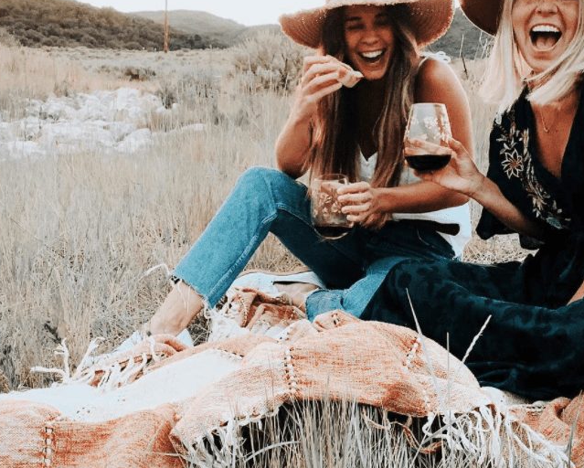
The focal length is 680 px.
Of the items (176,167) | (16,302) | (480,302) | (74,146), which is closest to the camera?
(480,302)

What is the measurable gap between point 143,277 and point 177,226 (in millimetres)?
832

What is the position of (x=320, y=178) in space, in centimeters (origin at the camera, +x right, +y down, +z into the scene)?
(10, -19, 232)

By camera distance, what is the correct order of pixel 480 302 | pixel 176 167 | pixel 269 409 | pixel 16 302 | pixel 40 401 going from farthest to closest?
1. pixel 176 167
2. pixel 16 302
3. pixel 480 302
4. pixel 40 401
5. pixel 269 409

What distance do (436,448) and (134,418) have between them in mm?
669

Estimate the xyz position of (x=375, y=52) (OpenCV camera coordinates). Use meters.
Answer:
(0.34, -0.75, 2.79)

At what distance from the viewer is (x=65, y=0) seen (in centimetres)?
2838

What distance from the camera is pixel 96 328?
104 inches

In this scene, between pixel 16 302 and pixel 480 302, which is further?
pixel 16 302

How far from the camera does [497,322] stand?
1983mm

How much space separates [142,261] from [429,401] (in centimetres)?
205

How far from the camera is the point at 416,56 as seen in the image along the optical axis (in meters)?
2.78

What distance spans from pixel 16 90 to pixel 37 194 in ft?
21.5

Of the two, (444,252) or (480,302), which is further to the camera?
(444,252)

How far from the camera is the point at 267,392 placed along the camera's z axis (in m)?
1.47

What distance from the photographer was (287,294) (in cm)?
293

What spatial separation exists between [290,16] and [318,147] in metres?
0.55

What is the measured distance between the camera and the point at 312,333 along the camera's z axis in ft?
6.15

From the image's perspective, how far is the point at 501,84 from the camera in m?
2.31

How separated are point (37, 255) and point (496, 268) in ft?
6.72

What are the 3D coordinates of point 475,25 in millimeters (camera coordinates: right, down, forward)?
(719, -818, 2647)

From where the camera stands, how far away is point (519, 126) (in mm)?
2315

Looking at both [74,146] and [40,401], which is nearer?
[40,401]
